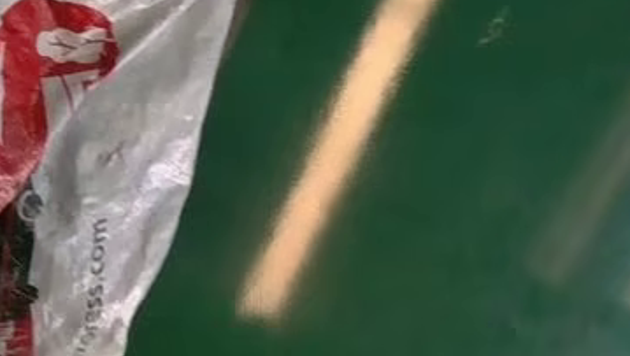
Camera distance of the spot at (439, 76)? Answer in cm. The spot at (439, 76) has a depth from the camera of 30.6 cm.
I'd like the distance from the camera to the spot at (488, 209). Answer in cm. From the viewpoint of this photo, the spot at (488, 209) is 34.7 cm away.
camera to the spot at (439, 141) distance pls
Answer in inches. The camera sees the spot at (439, 141) at a depth of 12.5 in.
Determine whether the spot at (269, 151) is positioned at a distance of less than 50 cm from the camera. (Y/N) Y
